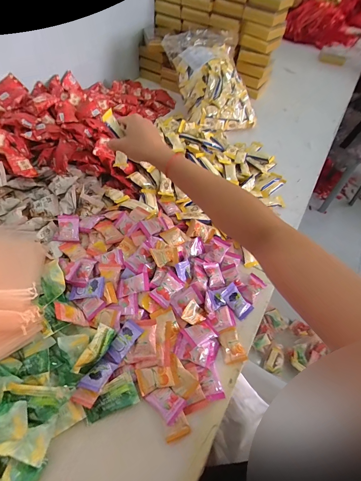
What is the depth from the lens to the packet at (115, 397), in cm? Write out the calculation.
Edges: (85, 412), (137, 388)
Physical span across the view ≈ 7.6 cm
Span in the image = sqrt((137 - 85)^2 + (412 - 388)^2) = 57 px
Focal length ≈ 270 px
Distance = focal length * physical span / span in the image = 270 * 7.6 / 57 = 36.0 cm
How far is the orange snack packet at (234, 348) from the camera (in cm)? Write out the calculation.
Edges: (227, 328), (237, 363)
Physical span across the view ≈ 5.6 cm
Span in the image = sqrt((237 - 227)^2 + (363 - 328)^2) = 36 px
Distance = focal length * physical span / span in the image = 270 * 5.6 / 36 = 42.0 cm
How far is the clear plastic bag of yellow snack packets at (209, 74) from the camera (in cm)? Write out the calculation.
Edges: (194, 30), (223, 131)
Physical span across the view ≈ 30.9 cm
Span in the image = sqrt((223 - 194)^2 + (131 - 30)^2) = 105 px
Distance = focal length * physical span / span in the image = 270 * 30.9 / 105 = 79.5 cm
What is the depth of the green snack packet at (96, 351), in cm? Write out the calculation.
Edges: (107, 325), (77, 373)
Physical span across the view ≈ 7.8 cm
Span in the image = sqrt((107 - 77)^2 + (373 - 325)^2) = 57 px
Distance = focal length * physical span / span in the image = 270 * 7.8 / 57 = 36.9 cm
